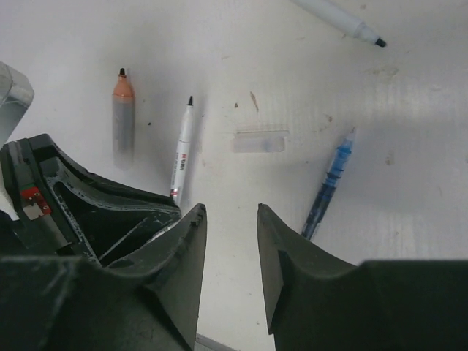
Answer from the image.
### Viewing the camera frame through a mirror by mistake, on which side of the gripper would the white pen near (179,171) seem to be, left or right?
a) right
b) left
a)

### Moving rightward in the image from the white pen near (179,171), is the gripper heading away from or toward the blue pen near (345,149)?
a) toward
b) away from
a)

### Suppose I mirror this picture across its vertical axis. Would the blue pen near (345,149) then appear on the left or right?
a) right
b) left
b)

